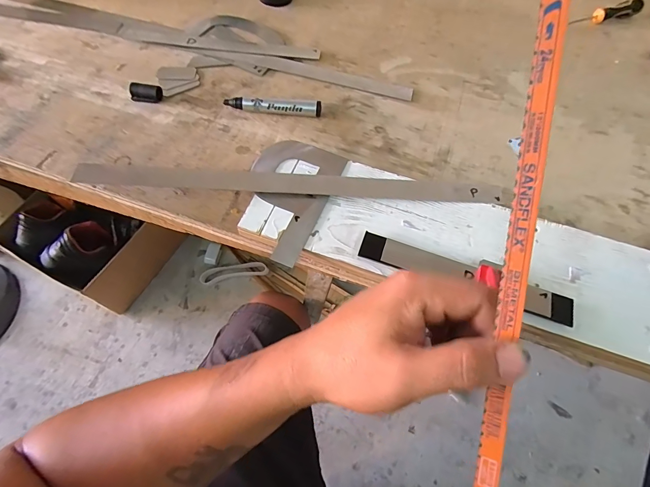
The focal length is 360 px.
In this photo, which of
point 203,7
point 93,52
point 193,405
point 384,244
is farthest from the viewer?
point 203,7

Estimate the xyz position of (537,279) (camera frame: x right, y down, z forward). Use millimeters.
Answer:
(200, 34, 338)

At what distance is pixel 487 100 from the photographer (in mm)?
476

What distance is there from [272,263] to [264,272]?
4.7cm

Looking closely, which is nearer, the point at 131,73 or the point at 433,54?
the point at 131,73

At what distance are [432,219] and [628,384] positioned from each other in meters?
1.053

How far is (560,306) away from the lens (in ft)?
1.049

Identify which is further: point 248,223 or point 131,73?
point 131,73

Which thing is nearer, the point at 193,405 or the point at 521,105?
the point at 193,405

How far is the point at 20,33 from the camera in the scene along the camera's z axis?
47.6cm

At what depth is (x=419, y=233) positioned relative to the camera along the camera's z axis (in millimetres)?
356

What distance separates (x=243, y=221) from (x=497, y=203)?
264mm

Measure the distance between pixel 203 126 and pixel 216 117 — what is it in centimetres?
2.1

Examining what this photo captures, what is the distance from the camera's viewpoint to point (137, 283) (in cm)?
105.2

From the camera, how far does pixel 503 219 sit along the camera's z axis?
0.365m

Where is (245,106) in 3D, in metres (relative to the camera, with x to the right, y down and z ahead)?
(-0.096, -0.165, 0.431)

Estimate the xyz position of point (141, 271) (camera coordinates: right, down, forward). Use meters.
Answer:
(-0.534, 0.081, 1.042)

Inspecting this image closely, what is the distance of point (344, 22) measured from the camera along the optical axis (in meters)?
0.540

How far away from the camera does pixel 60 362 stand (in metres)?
1.012

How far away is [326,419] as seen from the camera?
37.70 inches

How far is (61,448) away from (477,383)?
282 mm

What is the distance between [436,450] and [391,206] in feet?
2.738

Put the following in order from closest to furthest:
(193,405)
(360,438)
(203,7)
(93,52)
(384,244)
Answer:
1. (193,405)
2. (384,244)
3. (93,52)
4. (203,7)
5. (360,438)
